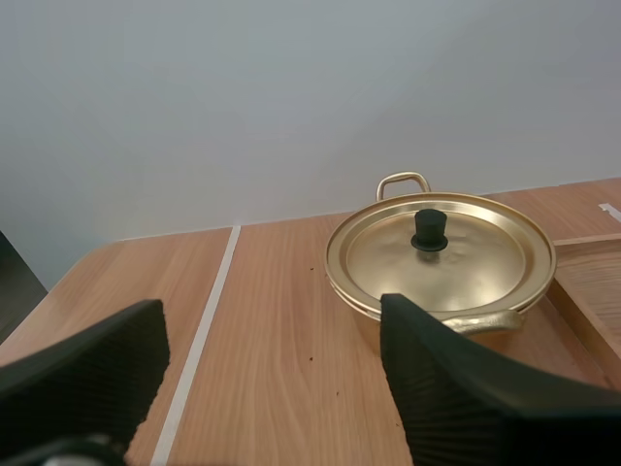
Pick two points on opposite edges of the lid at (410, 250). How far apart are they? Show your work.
Actual size: about 16.7 cm
Endpoints: (340, 225), (539, 297)
Apparent size = sqrt((539 - 340)^2 + (297 - 225)^2) = 212 px
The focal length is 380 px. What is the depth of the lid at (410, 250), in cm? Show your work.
Distance = focal length * actual size / apparent size = 380 * 16.7 / 212 = 29.9 cm
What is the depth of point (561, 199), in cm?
48.0
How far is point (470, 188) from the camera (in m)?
0.488
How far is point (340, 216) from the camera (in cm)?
50.6
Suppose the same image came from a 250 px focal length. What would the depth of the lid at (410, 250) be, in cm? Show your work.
Distance = focal length * actual size / apparent size = 250 * 16.7 / 212 = 19.7 cm
